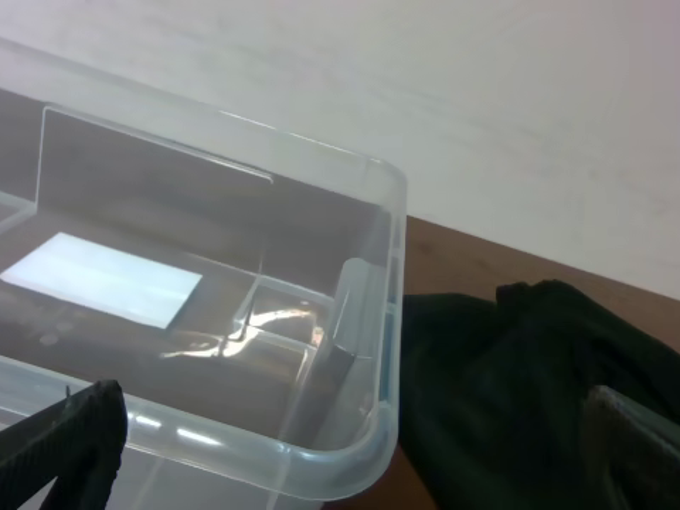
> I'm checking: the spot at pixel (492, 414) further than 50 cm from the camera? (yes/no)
No.
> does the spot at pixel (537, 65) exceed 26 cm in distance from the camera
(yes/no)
Yes.
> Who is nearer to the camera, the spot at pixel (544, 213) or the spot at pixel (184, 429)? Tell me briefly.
Going with the spot at pixel (184, 429).
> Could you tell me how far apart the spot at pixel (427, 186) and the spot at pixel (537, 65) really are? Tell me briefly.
~19.0 cm
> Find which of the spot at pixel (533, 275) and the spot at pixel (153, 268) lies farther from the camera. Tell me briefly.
Looks like the spot at pixel (533, 275).
